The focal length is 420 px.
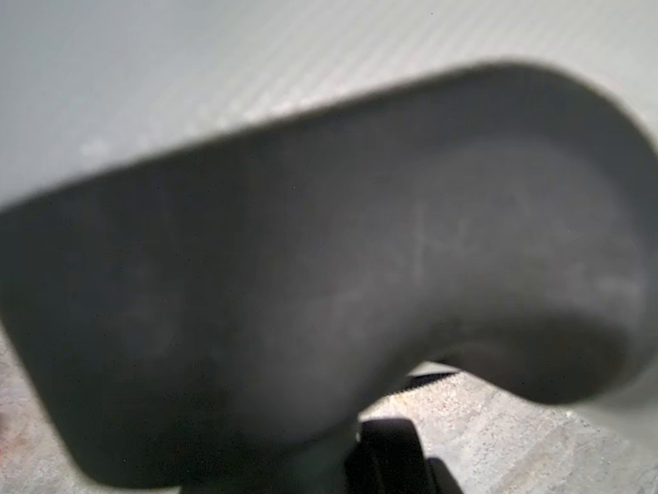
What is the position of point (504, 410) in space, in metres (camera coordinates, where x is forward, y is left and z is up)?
(0.308, -0.124, -0.108)

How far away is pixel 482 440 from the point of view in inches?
12.11

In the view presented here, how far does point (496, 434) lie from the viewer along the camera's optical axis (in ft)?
1.02

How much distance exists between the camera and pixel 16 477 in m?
0.25

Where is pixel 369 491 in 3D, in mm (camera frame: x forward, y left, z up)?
(63, -6, -33)

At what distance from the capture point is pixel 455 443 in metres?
0.30

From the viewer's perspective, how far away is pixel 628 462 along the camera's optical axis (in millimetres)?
337

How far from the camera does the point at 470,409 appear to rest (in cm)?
30.3

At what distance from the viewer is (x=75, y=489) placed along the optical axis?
0.832 feet

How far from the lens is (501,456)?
31.3 cm

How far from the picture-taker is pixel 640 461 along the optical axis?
34.0 centimetres

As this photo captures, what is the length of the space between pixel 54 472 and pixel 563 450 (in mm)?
344

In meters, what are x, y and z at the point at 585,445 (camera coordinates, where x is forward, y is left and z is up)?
(0.327, -0.191, -0.138)
